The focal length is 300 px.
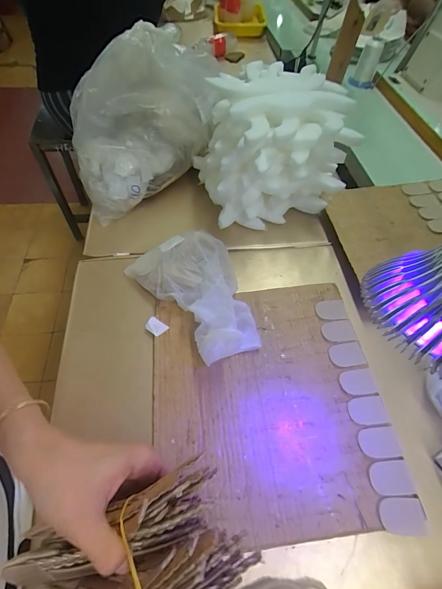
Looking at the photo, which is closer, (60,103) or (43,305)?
(60,103)

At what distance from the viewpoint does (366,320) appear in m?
0.452

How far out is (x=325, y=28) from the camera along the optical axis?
0.943 metres

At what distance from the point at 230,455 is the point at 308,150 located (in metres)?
0.448

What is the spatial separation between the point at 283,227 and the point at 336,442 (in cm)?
36.4

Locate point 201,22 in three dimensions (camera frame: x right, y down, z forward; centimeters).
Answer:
(-6.8, -94.4, 102.9)

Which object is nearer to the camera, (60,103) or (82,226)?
(60,103)

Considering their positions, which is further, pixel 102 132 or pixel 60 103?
pixel 60 103

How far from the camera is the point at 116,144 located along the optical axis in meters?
0.514

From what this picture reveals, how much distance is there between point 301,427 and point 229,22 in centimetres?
117.1

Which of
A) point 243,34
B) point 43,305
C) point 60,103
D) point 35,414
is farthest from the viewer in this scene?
point 43,305

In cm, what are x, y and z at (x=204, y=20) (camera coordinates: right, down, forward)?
(-5.8, -95.3, 103.1)

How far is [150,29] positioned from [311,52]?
0.643 metres

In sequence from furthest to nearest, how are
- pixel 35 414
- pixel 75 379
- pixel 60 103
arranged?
pixel 60 103 > pixel 75 379 > pixel 35 414

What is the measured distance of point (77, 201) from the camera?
142.5 cm

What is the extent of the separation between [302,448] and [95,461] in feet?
0.769

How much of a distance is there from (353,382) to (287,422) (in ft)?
0.344

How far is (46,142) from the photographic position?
101.0 centimetres

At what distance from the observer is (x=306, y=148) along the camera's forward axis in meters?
0.465

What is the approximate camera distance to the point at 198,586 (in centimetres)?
18.6

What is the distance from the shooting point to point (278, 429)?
0.357m

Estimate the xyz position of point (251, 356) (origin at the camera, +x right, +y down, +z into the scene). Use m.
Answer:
(0.042, 0.084, 0.406)

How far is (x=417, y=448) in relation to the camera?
0.353 meters
